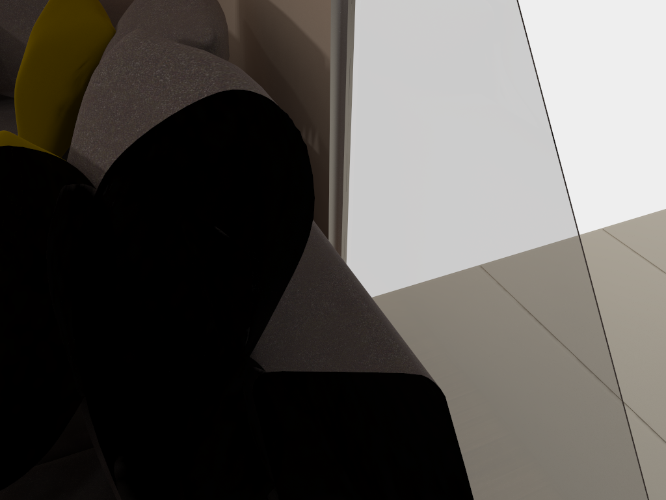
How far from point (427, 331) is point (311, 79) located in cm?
75

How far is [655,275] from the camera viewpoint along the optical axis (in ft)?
7.41

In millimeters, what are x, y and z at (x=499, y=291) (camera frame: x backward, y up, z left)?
(-1088, -79, -313)

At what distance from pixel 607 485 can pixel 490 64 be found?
0.72 meters

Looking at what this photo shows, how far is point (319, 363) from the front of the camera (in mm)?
879

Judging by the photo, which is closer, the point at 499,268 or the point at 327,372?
the point at 499,268

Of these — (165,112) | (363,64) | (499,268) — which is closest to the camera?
(165,112)

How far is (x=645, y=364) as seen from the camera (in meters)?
1.89

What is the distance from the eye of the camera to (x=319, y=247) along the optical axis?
1.12 meters

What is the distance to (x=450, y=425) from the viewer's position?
2.88 ft

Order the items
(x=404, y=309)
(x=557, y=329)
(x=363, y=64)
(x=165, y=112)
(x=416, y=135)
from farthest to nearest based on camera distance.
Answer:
(x=404, y=309) > (x=363, y=64) > (x=416, y=135) > (x=557, y=329) > (x=165, y=112)

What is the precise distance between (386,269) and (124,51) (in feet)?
2.71

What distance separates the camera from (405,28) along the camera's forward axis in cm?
117

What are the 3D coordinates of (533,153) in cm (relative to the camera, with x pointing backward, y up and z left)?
(-91, 15, -32)

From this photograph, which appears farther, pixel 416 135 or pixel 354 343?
pixel 416 135

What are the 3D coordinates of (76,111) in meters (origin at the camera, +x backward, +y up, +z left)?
(-1.65, 0.40, 0.74)

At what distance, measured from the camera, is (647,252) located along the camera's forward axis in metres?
2.38

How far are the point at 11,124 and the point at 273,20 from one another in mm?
966

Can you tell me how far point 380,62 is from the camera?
1.29m

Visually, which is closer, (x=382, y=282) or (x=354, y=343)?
(x=354, y=343)

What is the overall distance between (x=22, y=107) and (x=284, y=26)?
0.78m

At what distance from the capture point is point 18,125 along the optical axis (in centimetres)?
166

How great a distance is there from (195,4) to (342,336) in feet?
2.98
